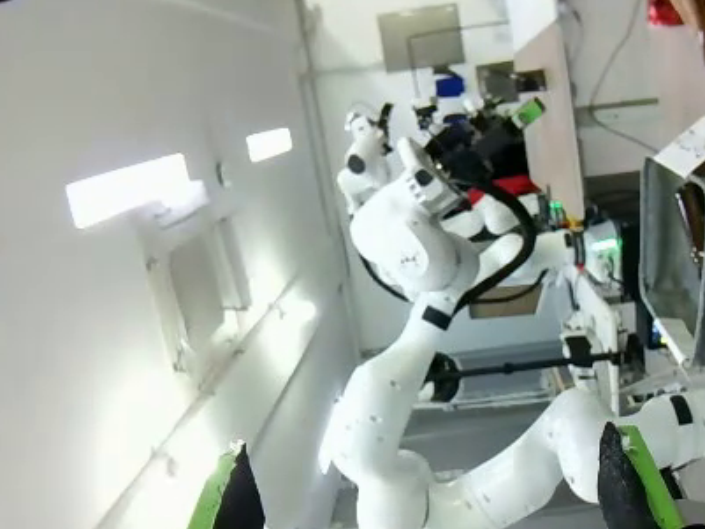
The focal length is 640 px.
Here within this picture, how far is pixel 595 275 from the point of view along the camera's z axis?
5.588 ft

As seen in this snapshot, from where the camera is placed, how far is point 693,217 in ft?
2.267

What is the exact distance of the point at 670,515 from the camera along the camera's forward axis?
9.9 centimetres

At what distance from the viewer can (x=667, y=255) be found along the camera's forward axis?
2.642 feet

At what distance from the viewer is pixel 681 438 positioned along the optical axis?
0.795m

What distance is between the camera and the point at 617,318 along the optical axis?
1.619m
